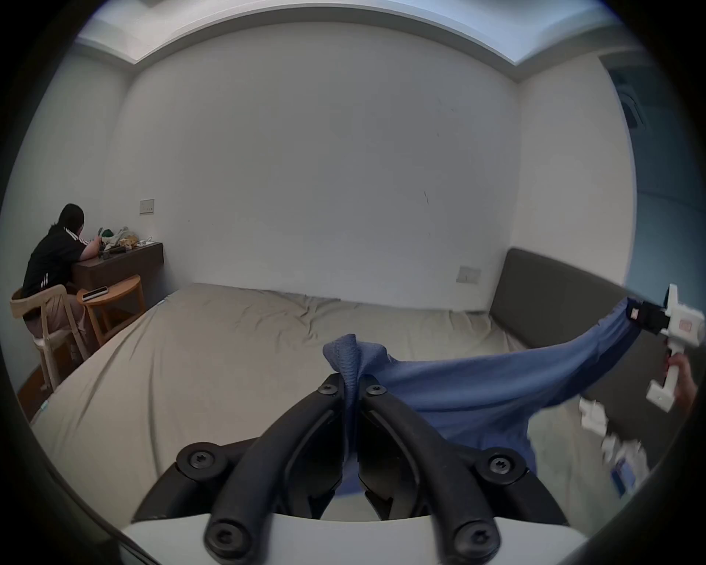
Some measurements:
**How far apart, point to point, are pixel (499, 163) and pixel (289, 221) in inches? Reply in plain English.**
Straight line: 52.3 in.

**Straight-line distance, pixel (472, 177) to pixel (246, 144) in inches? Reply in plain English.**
~50.8 in

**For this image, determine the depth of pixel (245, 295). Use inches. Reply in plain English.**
Approximately 41.4 in.

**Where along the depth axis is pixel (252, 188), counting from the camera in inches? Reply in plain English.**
Close to 37.9 in.

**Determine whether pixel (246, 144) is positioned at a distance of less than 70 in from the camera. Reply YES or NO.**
YES

